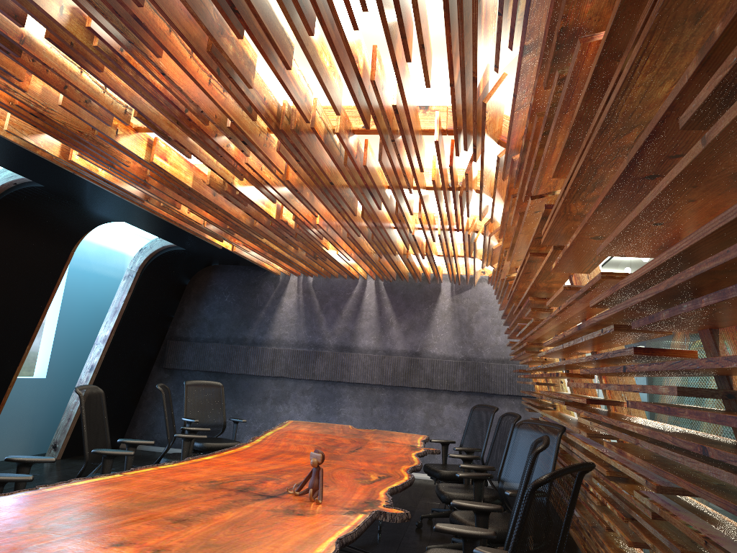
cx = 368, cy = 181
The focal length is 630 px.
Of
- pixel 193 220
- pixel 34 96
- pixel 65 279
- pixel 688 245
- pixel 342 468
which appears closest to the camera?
pixel 688 245

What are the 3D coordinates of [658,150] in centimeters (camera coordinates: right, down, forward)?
(73, -8, 159)

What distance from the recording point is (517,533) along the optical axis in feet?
6.63

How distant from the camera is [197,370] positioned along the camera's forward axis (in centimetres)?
1045

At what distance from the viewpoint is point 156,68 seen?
3277mm

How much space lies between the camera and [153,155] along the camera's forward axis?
4867mm

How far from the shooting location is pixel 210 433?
772 cm

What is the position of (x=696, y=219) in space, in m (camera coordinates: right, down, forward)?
(0.88, 0.10, 1.69)

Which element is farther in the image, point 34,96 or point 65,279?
point 65,279

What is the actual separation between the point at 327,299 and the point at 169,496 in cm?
732

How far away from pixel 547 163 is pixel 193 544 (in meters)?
2.18

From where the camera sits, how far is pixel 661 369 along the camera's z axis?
1.86 meters

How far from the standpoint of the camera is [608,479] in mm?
3167

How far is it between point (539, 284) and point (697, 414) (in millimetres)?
2728

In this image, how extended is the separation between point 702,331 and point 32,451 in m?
9.69

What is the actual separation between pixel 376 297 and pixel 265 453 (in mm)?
5500

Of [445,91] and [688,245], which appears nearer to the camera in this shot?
[688,245]

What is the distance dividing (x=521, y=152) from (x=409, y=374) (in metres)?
7.16

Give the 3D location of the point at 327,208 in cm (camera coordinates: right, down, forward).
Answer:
(-38, 25, 585)

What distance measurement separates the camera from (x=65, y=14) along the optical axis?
293 centimetres

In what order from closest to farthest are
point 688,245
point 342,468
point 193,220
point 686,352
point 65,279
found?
point 688,245 → point 686,352 → point 342,468 → point 193,220 → point 65,279

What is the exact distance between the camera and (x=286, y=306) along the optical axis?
10.5 meters

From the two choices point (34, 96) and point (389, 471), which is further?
point (389, 471)
